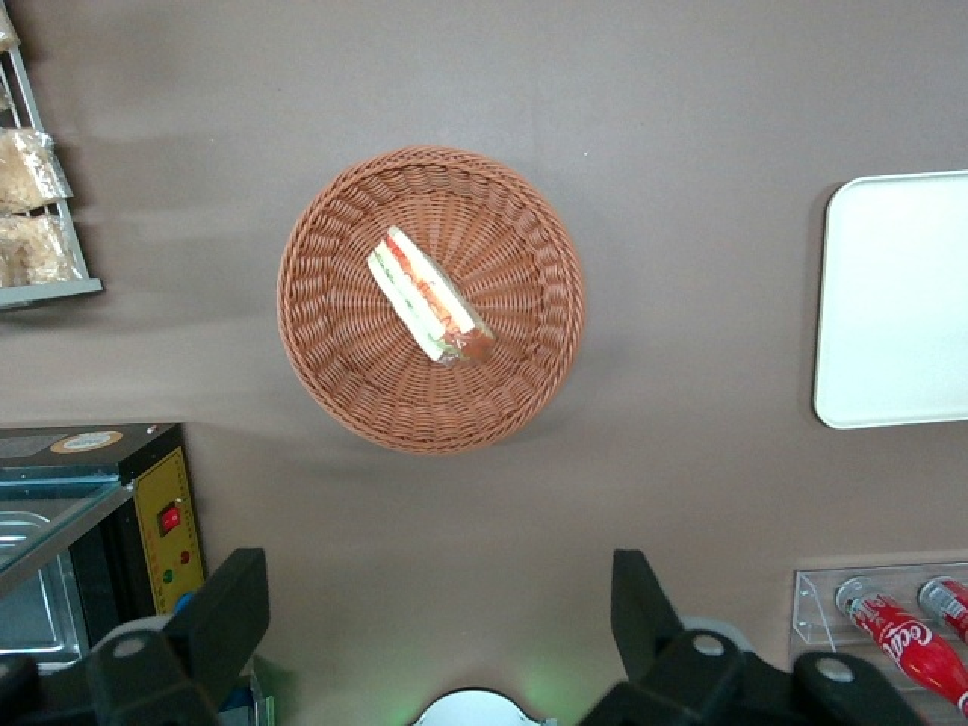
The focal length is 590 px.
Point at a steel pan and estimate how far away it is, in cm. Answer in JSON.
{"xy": [40, 608], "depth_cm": 55.7}
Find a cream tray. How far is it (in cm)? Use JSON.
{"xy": [900, 303], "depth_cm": 61.7}
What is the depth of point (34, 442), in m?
0.59
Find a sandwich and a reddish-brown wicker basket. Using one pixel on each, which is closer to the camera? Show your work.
Sandwich: at (427, 295), depth: about 51.3 cm
Reddish-brown wicker basket: at (325, 365), depth: about 59.3 cm
Depths: 51.3 < 59.3
Answer: sandwich
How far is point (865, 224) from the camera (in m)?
0.60
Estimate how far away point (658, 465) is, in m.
0.66
